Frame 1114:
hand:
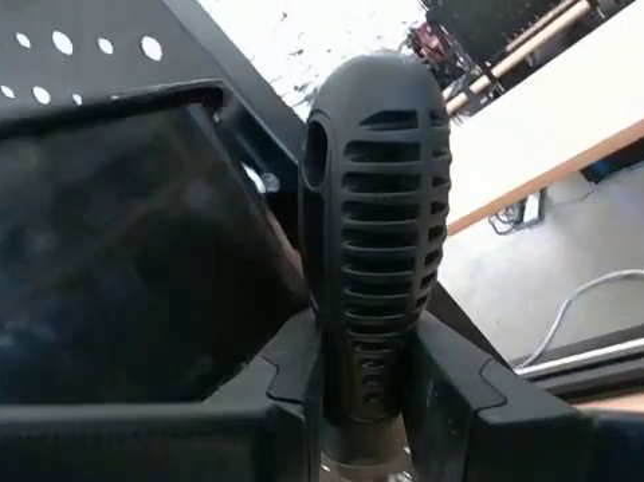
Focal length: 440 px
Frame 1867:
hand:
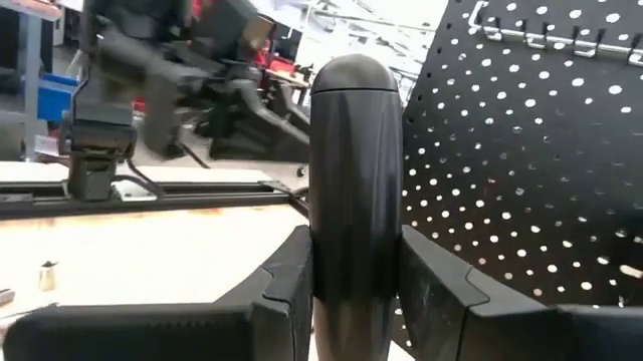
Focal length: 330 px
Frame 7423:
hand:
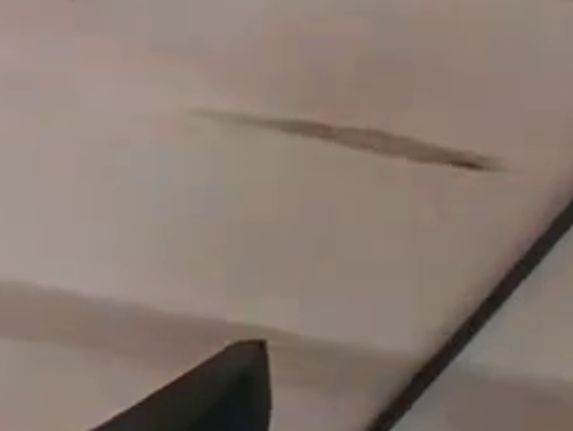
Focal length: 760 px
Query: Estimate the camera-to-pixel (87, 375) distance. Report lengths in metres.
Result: Pixel (87, 375) lies at roughly 0.159 meters from the camera.
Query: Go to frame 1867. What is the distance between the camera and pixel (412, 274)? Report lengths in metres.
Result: The camera is separated from pixel (412, 274) by 0.087 meters.
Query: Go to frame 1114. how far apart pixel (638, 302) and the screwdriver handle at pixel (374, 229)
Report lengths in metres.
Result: distance from pixel (638, 302) to the screwdriver handle at pixel (374, 229) is roughly 1.674 meters
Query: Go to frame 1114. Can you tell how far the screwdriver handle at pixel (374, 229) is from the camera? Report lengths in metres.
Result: In camera coordinates, the screwdriver handle at pixel (374, 229) has a depth of 0.076 meters.
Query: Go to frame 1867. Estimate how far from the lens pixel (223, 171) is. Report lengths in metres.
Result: The range from the camera to pixel (223, 171) is 0.759 meters.
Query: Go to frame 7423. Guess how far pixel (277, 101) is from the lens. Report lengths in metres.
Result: Looking through the camera, pixel (277, 101) is about 0.146 meters away.
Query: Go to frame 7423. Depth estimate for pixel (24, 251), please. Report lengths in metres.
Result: The distance between the lens and pixel (24, 251) is 0.155 meters.
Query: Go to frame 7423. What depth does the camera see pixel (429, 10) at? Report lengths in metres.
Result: The estimated depth of pixel (429, 10) from the camera is 0.141 meters.
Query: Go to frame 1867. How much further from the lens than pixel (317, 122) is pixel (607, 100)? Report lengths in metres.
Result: The front-to-back separation from pixel (317, 122) back to pixel (607, 100) is 0.171 meters.
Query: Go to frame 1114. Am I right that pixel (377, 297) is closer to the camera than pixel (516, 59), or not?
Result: Yes
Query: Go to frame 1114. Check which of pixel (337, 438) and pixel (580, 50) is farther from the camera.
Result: As for pixel (337, 438) and pixel (580, 50), the farther away is pixel (580, 50).
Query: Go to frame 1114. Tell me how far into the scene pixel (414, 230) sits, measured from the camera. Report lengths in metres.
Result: In camera coordinates, pixel (414, 230) has a depth of 0.076 meters.
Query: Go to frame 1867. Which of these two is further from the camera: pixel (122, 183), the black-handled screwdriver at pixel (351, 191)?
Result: Looking at pixel (122, 183) and the black-handled screwdriver at pixel (351, 191), the one further back is pixel (122, 183).
